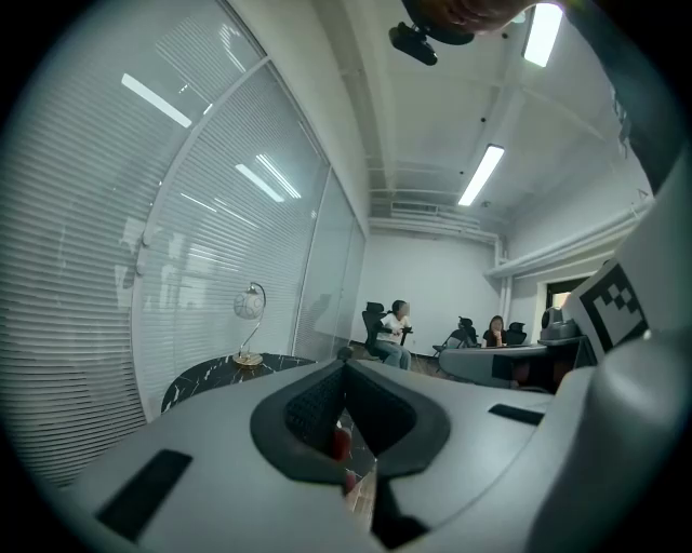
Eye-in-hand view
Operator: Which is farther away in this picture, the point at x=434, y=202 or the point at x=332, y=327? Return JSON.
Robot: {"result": "point at x=434, y=202"}
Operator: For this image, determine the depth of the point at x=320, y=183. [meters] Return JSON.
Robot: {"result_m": 1.38}
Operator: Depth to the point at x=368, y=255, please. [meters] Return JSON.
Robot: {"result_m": 3.38}
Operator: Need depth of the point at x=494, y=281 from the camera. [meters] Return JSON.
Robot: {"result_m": 2.78}
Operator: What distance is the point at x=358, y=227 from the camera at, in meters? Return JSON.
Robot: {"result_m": 2.69}
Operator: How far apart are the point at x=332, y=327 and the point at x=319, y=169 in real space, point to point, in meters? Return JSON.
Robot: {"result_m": 1.84}
